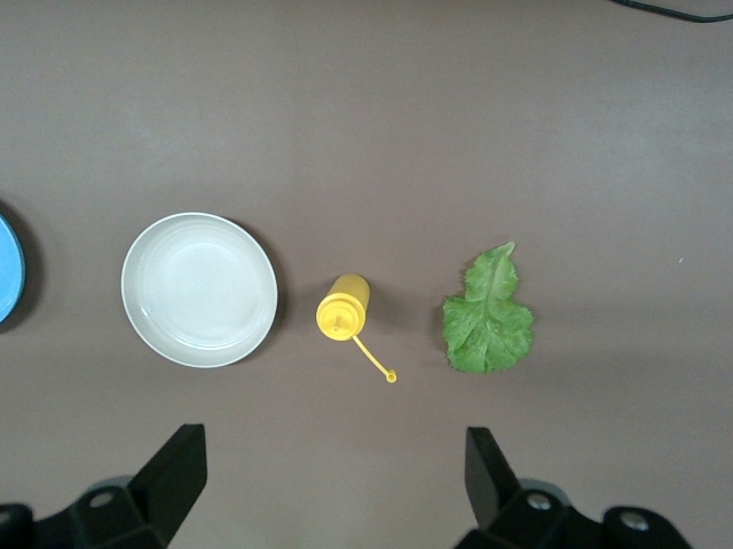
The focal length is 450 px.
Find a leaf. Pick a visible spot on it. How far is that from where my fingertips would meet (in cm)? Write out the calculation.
Where the fingertips would meet: pixel (340, 437), depth ≈ 16.4 cm
Leaf: pixel (487, 328), depth ≈ 55.0 cm
Ahead = object depth − fingertip depth = 55.0 − 16.4 = 38.6 cm
Right of the fingertips ≈ 15.7 cm
Down from the fingertips ≈ 0.5 cm
Distance = √(ahead² + right² + down²) = √(38.6² + 15.7² + 0.5²) = 41.7 cm
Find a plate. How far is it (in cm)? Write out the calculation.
Pixel: (199, 285)
Edge pixels: (121, 290), (276, 290)
Size in pixels = 276 − 121 = 155 px
Real size ≈ 19.6 cm
Depth = focal length × real size ÷ size in pixels = 450 × 19.6 ÷ 155 = 56.9 cm
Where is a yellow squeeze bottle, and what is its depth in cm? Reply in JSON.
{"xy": [341, 309], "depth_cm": 41.7}
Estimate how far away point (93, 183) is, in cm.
55.8
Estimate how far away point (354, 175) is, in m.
0.543
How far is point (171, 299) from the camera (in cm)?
57.2
